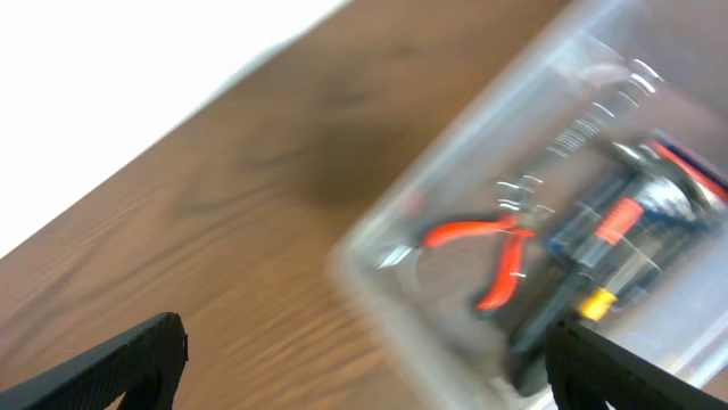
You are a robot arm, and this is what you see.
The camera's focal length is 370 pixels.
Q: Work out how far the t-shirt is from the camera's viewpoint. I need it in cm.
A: This photo doesn't show any t-shirt.
Q: Locate the pliers and estimate the distance from the camera (cm).
A: (509, 269), 31.5 cm
